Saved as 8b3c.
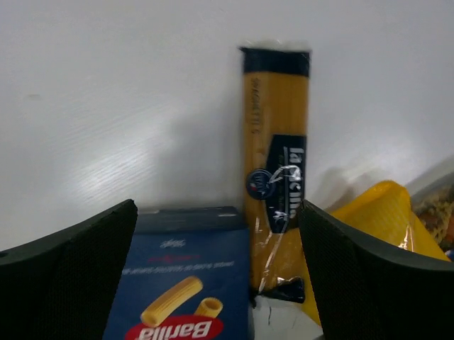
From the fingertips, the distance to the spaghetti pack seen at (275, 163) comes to 15.3 centimetres.
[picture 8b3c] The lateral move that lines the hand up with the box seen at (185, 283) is 3.1 centimetres to the left.
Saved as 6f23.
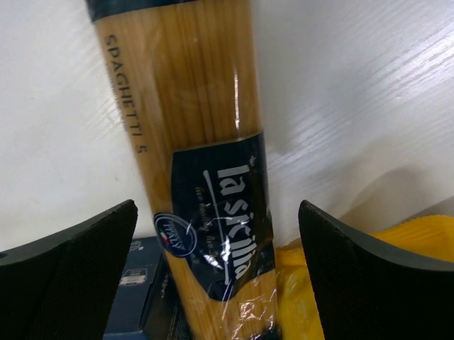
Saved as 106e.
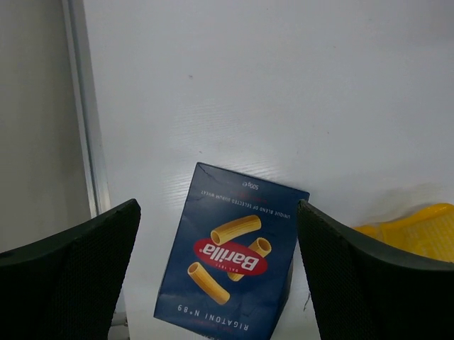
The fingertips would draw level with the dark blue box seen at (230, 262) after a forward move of 4.2 centimetres.
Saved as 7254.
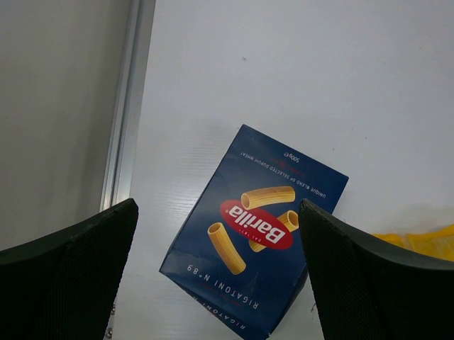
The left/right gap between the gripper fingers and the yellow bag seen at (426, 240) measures 24.4 centimetres to the right.
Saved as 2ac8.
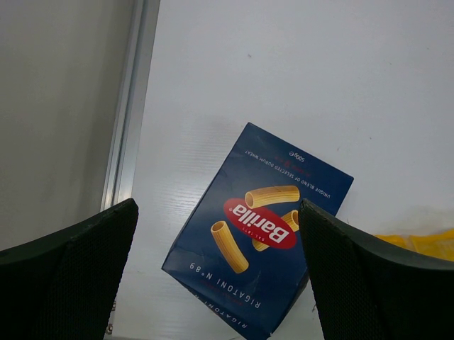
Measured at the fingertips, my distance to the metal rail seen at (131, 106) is 32.9 centimetres.
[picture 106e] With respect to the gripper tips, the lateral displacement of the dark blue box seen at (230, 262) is 1.0 centimetres to the right.
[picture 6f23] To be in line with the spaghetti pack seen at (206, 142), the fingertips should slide 0.5 centimetres to the left.
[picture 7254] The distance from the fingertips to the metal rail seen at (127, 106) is 33.7 centimetres.
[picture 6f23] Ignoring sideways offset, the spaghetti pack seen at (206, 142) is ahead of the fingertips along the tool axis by 1.8 centimetres.
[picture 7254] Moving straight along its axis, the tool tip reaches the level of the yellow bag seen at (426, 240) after 6.7 centimetres.
